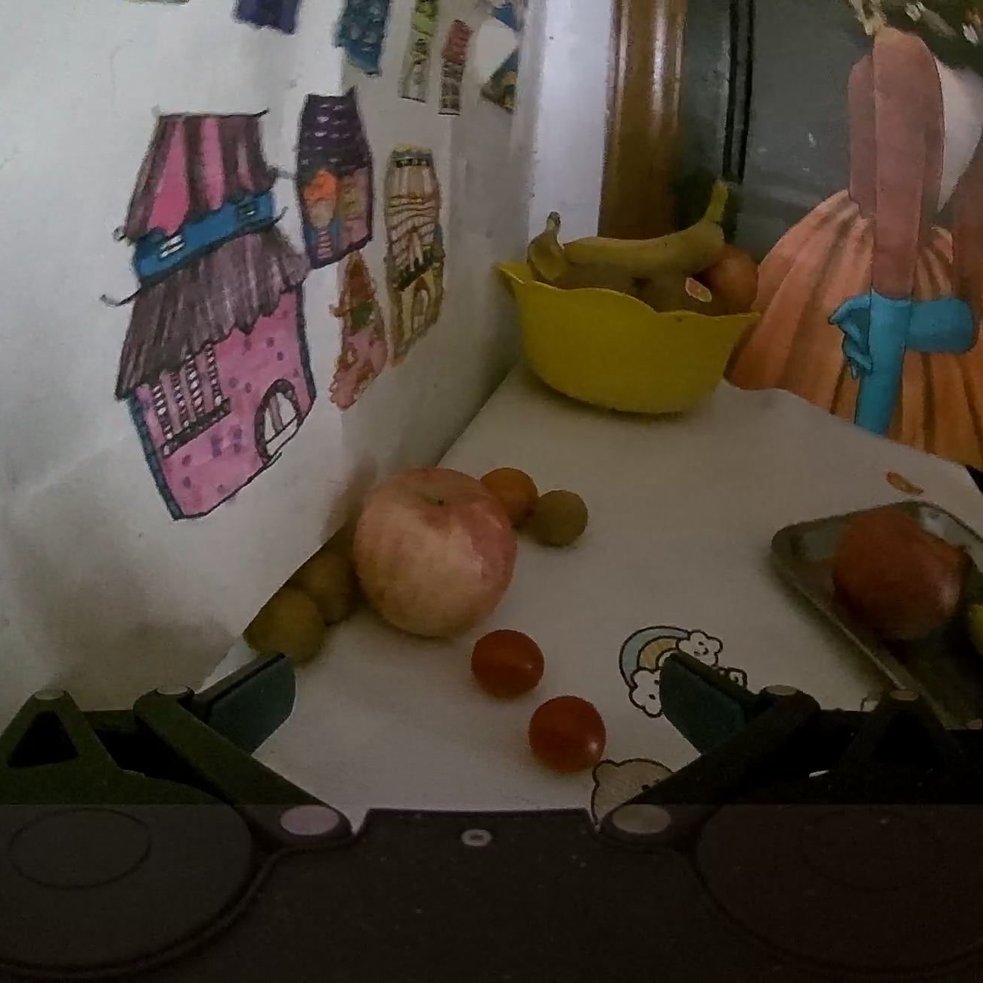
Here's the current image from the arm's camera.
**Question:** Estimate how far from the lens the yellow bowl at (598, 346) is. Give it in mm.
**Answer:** 380 mm.

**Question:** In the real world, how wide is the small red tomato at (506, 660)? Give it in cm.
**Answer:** 2.5 cm.

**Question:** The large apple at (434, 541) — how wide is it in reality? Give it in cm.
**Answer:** 6.0 cm.

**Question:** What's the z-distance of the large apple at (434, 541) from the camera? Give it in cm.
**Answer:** 19.6 cm.

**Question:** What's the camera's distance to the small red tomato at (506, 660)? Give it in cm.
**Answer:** 19.6 cm.

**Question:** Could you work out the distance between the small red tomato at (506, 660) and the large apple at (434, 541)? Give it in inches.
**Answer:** 1.9 in.

